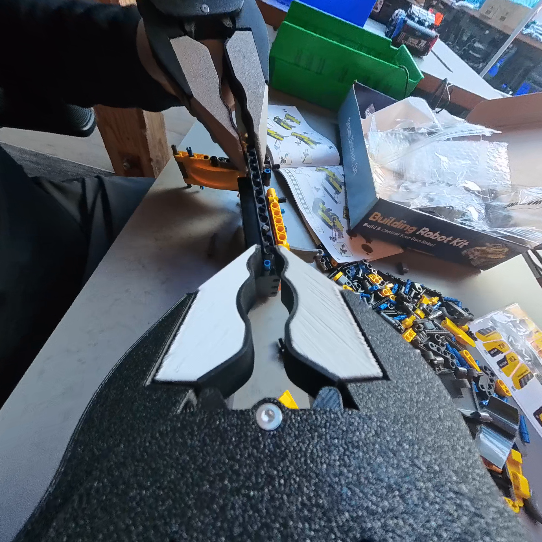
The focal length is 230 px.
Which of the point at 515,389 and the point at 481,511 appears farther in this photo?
the point at 515,389

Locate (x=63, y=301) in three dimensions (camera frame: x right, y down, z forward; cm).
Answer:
(-21.1, 3.1, 23.2)

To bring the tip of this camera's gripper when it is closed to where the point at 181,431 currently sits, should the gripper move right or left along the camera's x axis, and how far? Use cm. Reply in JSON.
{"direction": "left", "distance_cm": 1.9}

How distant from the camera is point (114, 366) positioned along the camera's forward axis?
0.537ft

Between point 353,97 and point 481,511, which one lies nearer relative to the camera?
point 481,511

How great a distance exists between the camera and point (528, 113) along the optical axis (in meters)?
0.42

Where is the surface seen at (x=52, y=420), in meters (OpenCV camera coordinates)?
(-0.142, 0.097, 0.148)

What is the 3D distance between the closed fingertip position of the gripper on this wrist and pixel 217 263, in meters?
0.10

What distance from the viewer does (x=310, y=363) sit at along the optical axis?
68 mm

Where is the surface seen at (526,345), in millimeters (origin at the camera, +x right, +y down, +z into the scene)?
(317, 92, 283)

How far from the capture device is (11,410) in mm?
145

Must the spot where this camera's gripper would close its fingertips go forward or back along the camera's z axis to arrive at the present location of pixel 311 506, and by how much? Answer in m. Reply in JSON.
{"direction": "back", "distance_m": 0.113}

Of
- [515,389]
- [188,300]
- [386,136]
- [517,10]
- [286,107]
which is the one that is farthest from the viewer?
[517,10]

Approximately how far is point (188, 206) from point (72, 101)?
0.20 metres

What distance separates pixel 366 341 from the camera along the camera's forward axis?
7.5 centimetres

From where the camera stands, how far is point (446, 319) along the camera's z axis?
26.2 centimetres

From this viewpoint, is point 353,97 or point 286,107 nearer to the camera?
point 353,97

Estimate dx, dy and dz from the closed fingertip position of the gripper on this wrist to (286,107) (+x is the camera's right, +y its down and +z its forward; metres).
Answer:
(0.030, -0.309, 0.296)

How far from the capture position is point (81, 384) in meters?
0.16

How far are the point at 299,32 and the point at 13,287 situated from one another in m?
0.55

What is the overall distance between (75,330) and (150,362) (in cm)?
16.0

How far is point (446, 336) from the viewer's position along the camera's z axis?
0.25 meters

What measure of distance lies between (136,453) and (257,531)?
0.088 ft

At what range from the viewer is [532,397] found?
0.806ft

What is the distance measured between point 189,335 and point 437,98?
2.250ft

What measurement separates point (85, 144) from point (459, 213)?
160.7 centimetres

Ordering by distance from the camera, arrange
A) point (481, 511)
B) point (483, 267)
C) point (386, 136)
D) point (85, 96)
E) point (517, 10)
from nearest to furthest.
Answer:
point (481, 511) → point (85, 96) → point (483, 267) → point (386, 136) → point (517, 10)
